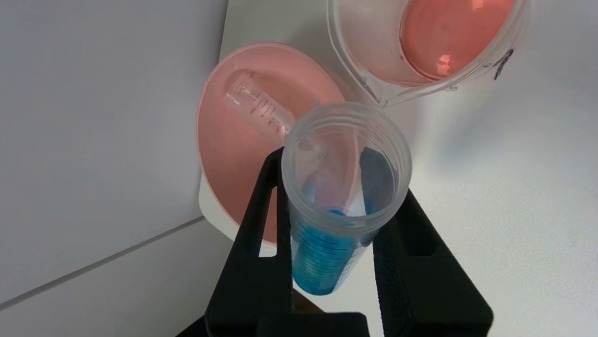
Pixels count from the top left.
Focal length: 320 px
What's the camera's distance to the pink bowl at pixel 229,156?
29.0 cm

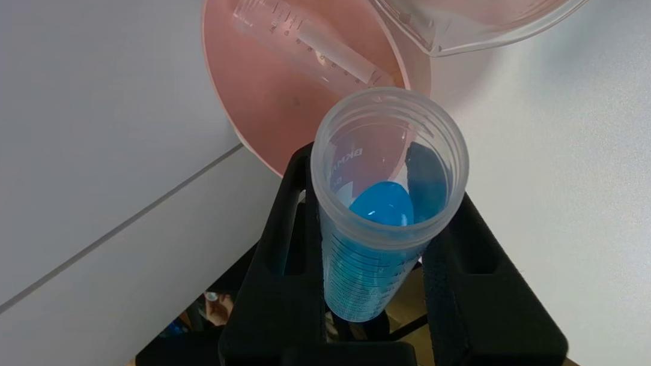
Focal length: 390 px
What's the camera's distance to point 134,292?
47.1 cm

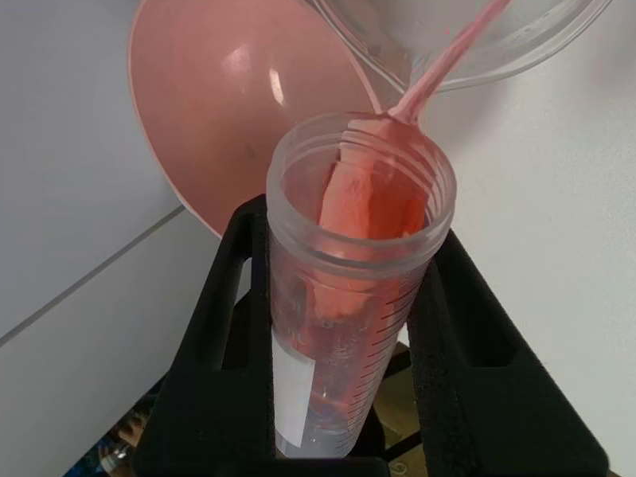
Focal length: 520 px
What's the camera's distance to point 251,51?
25.3 cm

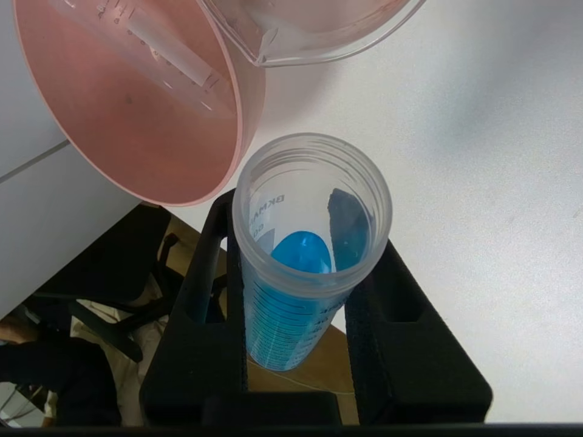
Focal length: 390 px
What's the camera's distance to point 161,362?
6.9 cm

